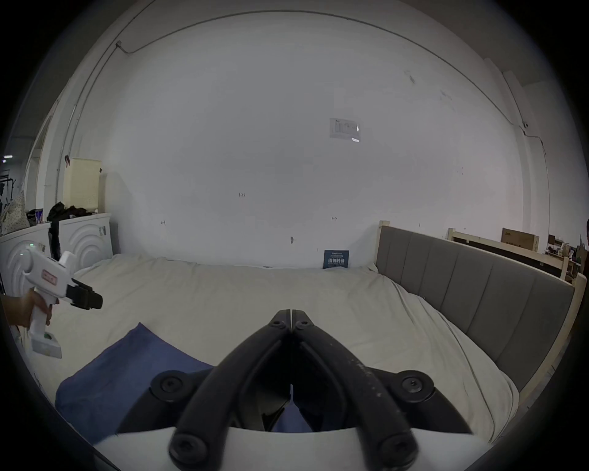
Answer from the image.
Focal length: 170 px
How far away from the viewer does the surface at (363, 338) sit?
Answer:
~17.5 in
Quick one: the surface at (317, 231) nearer the lens than the surface at (214, 337)? Write 1 for yes and 0 for no.
Answer:
0
If you measured straight from the surface at (317, 231) to the surface at (408, 350) with a ruler, what would you get?
Answer:
~34.0 in
Along the viewing direction, how far away is the surface at (356, 290)?
Answer:
~30.0 in
